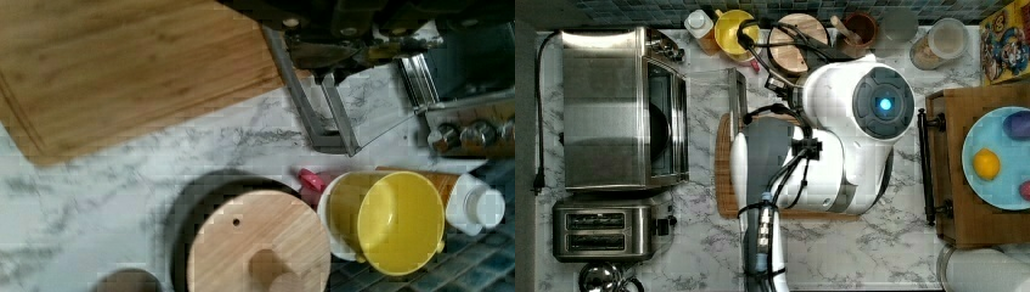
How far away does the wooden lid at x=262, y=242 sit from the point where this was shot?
Looks like 357 millimetres.
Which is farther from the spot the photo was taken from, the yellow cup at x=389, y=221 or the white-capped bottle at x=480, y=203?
The yellow cup is the farther one.
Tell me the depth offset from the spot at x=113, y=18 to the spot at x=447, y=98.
Around 83 millimetres deeper.
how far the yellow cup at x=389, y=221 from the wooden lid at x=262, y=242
About 195 millimetres.
